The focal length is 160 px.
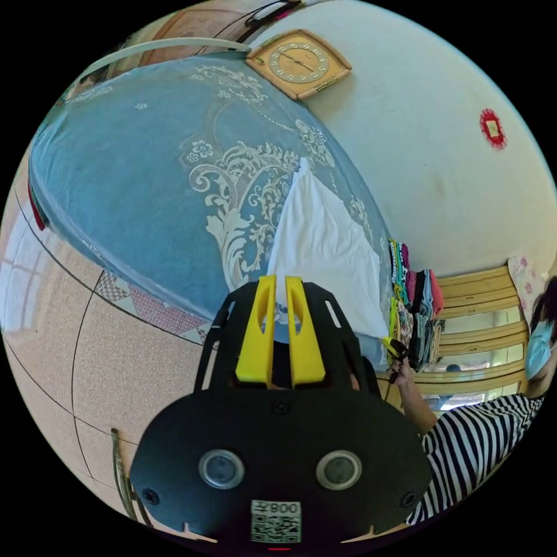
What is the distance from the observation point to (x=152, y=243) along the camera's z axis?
16.3 cm

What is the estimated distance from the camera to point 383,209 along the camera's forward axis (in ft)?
3.370

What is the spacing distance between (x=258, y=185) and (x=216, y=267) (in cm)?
18.9

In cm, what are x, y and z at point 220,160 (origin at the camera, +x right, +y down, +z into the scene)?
(-11.0, -22.3, 23.6)

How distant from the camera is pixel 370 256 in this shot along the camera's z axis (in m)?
0.660

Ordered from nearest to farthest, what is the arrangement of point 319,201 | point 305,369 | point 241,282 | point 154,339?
1. point 305,369
2. point 241,282
3. point 319,201
4. point 154,339

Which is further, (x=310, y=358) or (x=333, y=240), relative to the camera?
(x=333, y=240)

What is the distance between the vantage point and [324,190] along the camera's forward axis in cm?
44.7

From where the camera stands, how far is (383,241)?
95.2cm

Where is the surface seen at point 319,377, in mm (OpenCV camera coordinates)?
(16, 40, 61)

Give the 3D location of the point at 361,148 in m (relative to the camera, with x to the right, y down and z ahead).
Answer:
(0.486, -0.811, 0.715)

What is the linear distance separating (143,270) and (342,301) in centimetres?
43.7

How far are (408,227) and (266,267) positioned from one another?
1.404 metres

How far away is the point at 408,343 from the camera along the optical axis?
0.836m

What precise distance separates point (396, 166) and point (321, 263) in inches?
39.22

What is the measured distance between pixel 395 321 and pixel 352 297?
0.577 meters

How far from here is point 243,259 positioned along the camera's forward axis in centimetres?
24.6

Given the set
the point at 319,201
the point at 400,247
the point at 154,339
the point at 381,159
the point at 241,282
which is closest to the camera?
the point at 241,282

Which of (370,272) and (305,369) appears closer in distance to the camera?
(305,369)

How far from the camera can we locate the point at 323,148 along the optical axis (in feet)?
1.830

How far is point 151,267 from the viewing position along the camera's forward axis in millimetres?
169

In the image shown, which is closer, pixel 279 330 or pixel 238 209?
pixel 238 209

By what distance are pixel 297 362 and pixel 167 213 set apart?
229 mm
